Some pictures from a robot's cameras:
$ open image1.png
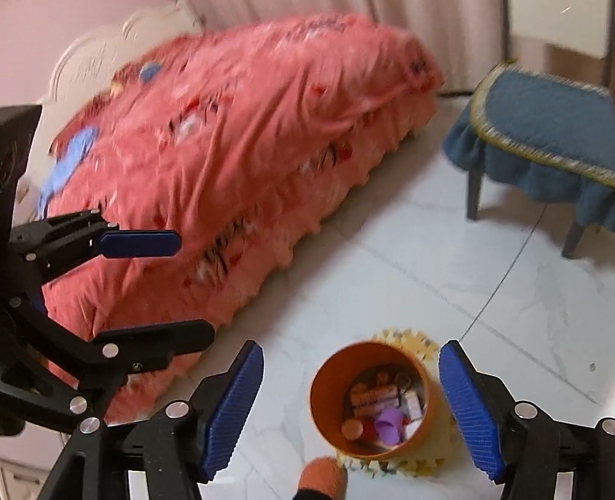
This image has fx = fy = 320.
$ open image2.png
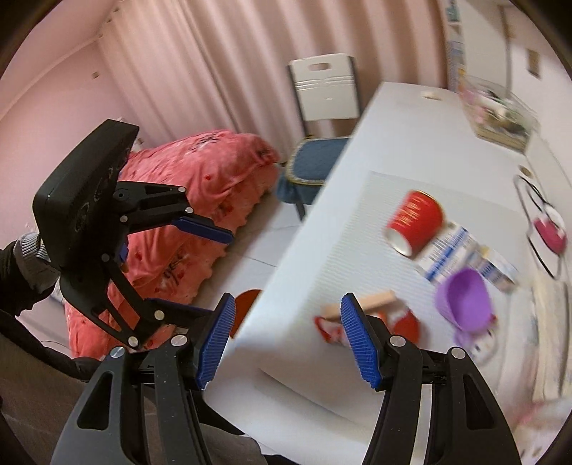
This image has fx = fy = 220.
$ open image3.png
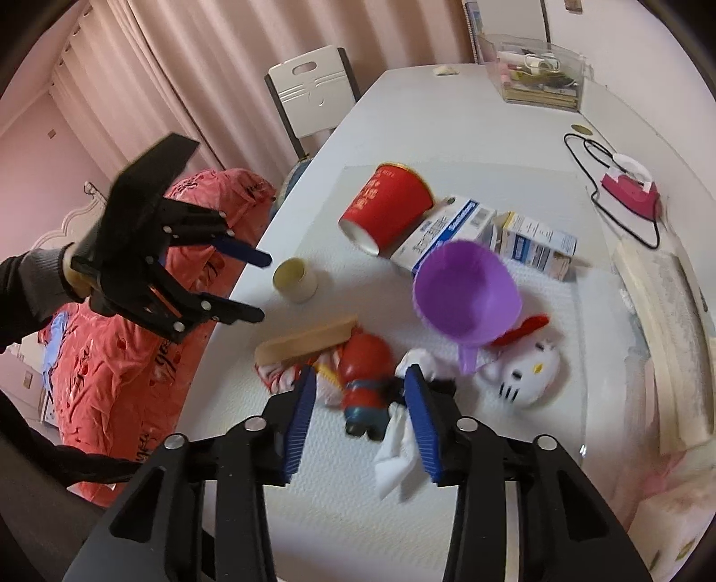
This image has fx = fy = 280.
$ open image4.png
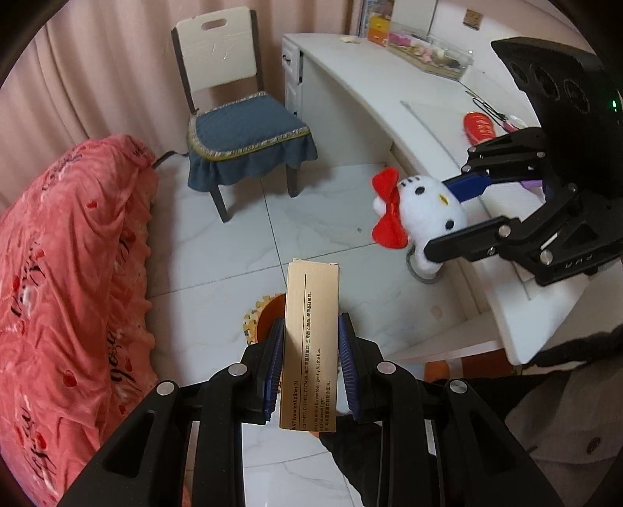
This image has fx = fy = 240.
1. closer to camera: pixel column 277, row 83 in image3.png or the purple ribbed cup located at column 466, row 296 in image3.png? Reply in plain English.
Going with the purple ribbed cup located at column 466, row 296 in image3.png.
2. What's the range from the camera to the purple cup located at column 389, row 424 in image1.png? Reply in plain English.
Close to 63.1 centimetres.
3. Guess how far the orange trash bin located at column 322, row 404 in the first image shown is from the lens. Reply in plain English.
Approximately 56.7 centimetres.
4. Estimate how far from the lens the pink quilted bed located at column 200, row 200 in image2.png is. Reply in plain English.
It's 105.1 centimetres away.
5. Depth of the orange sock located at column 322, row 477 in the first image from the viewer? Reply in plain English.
It's about 66.4 centimetres away.
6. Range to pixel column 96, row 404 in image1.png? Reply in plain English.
I'd say 8.0 centimetres.
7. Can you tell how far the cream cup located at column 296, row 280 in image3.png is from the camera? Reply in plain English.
Roughly 27.1 centimetres.
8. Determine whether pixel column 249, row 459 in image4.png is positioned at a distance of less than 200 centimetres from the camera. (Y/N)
Y
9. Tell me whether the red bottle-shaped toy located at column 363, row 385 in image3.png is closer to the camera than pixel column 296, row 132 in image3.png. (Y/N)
Y
